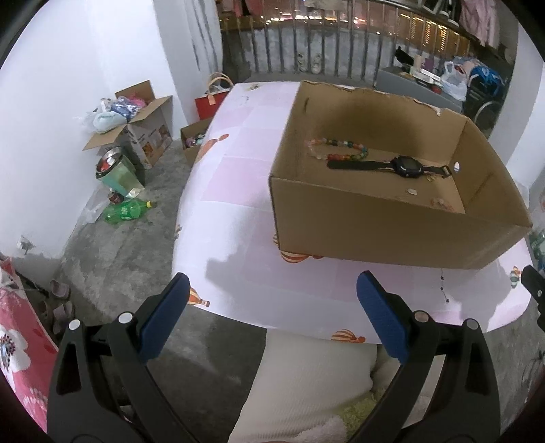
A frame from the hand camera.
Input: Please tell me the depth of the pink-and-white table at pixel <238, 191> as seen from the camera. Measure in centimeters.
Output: It's about 29.3 centimeters away.
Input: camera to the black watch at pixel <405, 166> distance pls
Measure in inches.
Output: About 10.9 inches from the camera.
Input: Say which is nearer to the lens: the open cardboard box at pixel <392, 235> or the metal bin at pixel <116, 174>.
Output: The open cardboard box is closer to the camera.
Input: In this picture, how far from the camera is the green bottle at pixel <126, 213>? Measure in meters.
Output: The depth is 0.841 meters.
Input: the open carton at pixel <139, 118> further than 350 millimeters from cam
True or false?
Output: true
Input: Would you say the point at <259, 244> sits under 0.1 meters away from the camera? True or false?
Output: false
